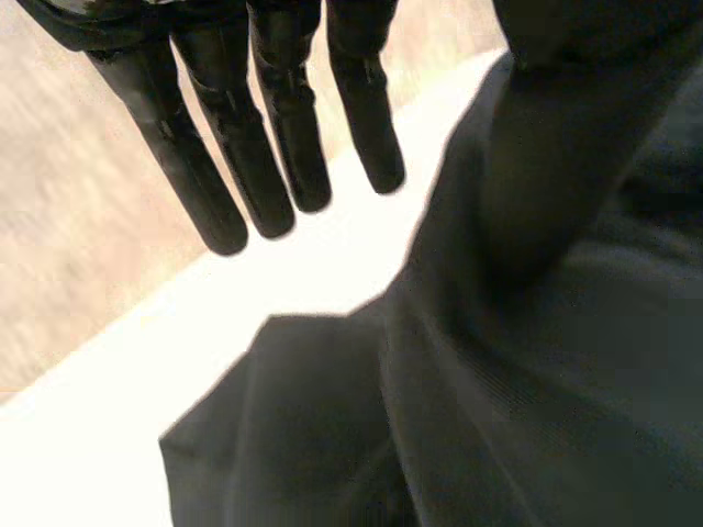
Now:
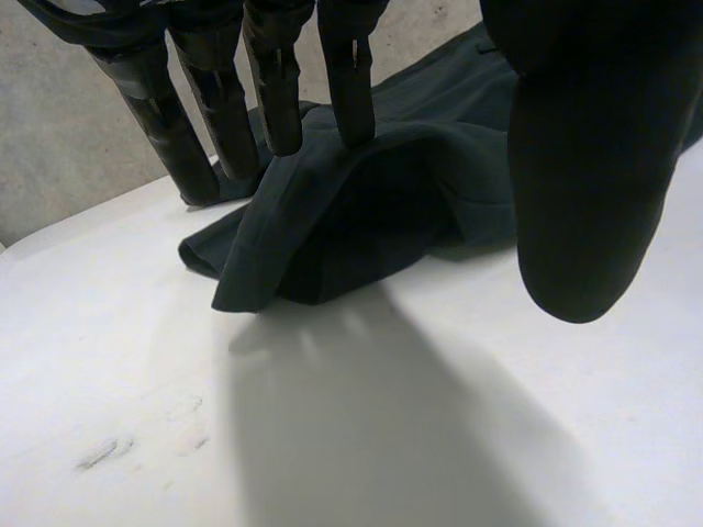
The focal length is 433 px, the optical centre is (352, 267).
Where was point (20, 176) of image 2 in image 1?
out of view
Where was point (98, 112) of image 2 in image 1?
out of view
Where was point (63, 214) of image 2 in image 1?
out of view
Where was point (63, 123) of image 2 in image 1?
out of view
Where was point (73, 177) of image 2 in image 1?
out of view
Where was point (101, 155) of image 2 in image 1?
out of view
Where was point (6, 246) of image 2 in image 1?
out of view
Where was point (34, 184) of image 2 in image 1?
out of view
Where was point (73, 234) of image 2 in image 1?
out of view
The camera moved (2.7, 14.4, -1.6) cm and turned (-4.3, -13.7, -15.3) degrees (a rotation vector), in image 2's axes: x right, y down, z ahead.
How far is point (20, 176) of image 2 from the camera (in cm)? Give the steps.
Match in image 1: out of view, so can't triangulate
Depth ≈ 62.0 cm
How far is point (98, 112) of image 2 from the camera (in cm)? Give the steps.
Match in image 1: out of view, so can't triangulate
Depth ≈ 61.7 cm
